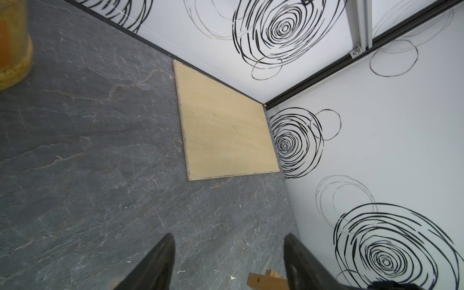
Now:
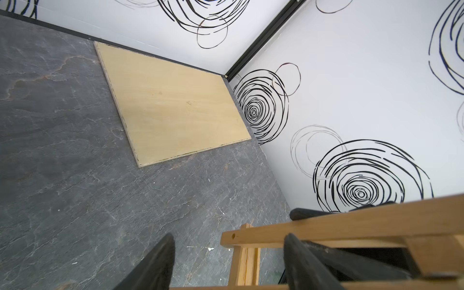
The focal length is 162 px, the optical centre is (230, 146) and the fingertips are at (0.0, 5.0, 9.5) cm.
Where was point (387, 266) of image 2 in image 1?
out of view
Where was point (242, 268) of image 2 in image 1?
out of view
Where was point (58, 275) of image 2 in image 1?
[116, 270]
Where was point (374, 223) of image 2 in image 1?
out of view
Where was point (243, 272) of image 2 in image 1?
out of view
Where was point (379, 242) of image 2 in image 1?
out of view
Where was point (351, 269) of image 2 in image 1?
out of view
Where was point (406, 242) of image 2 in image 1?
out of view
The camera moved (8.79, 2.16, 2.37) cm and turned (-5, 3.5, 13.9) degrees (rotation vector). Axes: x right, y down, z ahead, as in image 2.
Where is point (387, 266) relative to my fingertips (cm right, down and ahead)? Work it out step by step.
Same point in image 1: out of view, so can't triangulate
Estimated depth ≈ 11.6 cm
Right of the camera ≈ 11.3 cm
Down from the camera ≈ 8.0 cm
From the fingertips = (right, down, depth) - fingertips = (11.3, 8.0, 11.6) - (0.0, 5.0, 9.5) = (11.3, 3.0, 2.1) cm
Between the fingers? no
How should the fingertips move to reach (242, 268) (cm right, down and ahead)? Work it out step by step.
Same point in image 1: out of view, so can't triangulate
Estimated depth ≈ 20.6 cm
Right of the camera ≈ 1.5 cm
Down from the camera ≈ 14.5 cm
From the fingertips = (right, down, depth) - fingertips = (1.5, 14.5, 20.6) - (0.0, 5.0, 9.5) = (1.5, 9.5, 11.1) cm
Between the fingers? no
